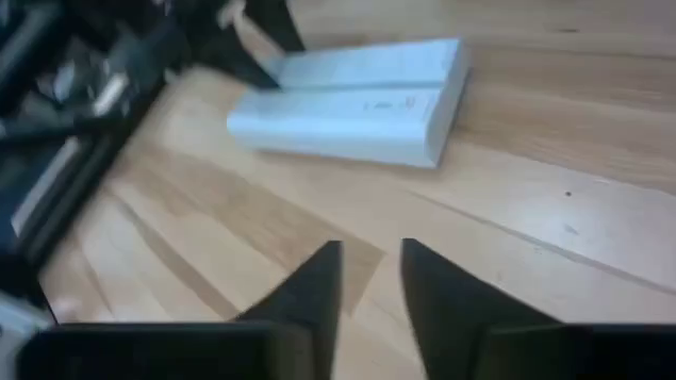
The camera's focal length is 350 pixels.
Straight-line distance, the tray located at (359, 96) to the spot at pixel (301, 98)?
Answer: 5.3 cm.
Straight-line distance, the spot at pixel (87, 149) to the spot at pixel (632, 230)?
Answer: 56.7 cm.
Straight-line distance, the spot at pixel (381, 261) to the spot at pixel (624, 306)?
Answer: 12.3 cm.
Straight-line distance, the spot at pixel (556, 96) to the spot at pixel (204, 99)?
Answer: 37.0 cm.
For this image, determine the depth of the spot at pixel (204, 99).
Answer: 42.4 cm.
